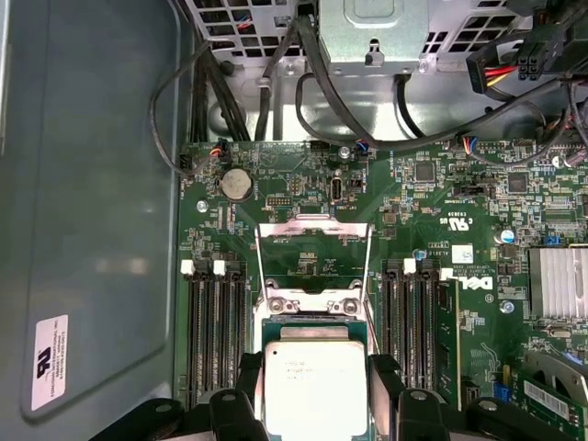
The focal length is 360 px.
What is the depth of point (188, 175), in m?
0.24
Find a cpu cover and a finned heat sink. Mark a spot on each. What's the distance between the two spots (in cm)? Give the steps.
Cpu cover: at (314, 223), depth ≈ 23.5 cm
Finned heat sink: at (559, 280), depth ≈ 21.4 cm
Offset across the image ≈ 14.9 cm
Depth offset = 23.5 - 21.4 = 2.1 cm
Straight-line distance = √(offset across the image² + depth offset²) = √(14.9² + 2.1²) = 15.0 cm
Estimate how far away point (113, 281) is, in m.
0.17
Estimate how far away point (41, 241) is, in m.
0.12
